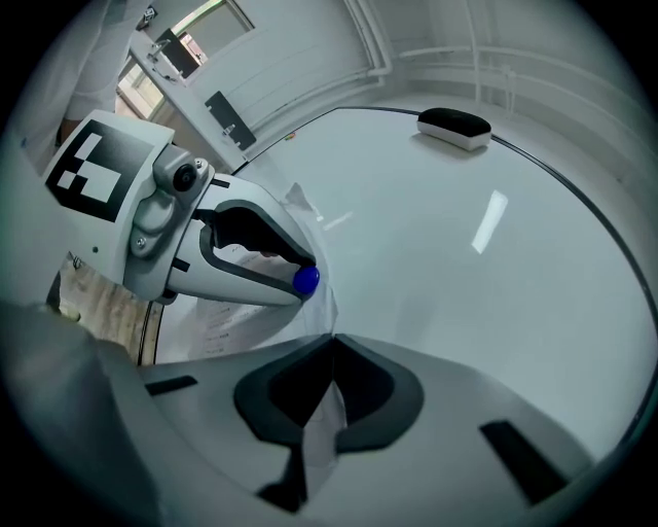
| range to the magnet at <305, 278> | 5.3 inches |
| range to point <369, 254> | 5.3 inches |
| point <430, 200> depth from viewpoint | 5.2 inches |
